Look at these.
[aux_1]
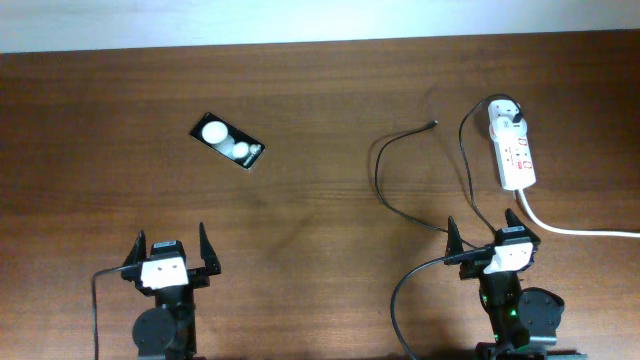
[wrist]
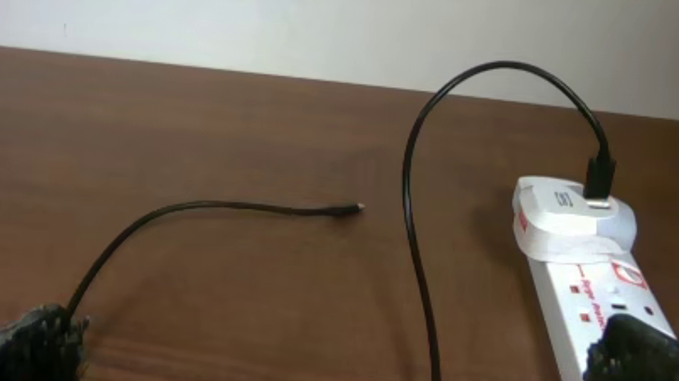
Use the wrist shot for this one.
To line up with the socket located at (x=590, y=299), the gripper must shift right.
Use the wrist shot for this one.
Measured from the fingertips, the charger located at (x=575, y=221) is 27.5 centimeters away.
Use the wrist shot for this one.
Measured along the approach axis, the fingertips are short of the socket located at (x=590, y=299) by 17.5 centimeters.
